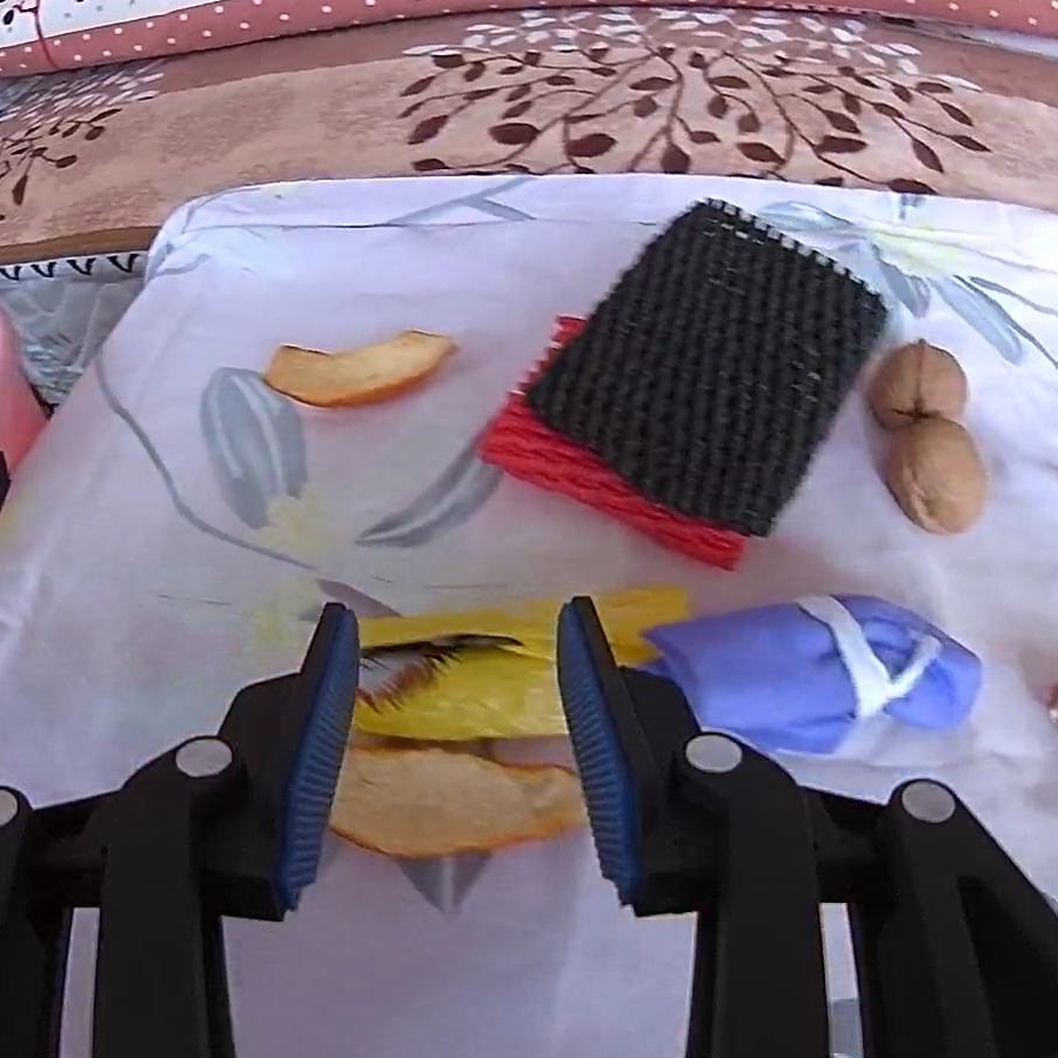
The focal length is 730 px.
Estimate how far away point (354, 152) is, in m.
0.386
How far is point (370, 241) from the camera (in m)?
0.324
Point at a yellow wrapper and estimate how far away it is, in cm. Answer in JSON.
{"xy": [455, 688], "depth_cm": 16.5}
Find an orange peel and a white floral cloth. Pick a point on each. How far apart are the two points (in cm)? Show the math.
Orange peel: pixel (360, 370), depth ≈ 25.8 cm
White floral cloth: pixel (138, 526), depth ≈ 23.9 cm
Difference across the image ≈ 9.7 cm
Depth difference = 25.8 − 23.9 = 1.9 cm
Total distance = √(difference across the image² + depth difference²) = √(9.7² + 1.9²) = 9.9 cm
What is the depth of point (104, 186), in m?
0.434
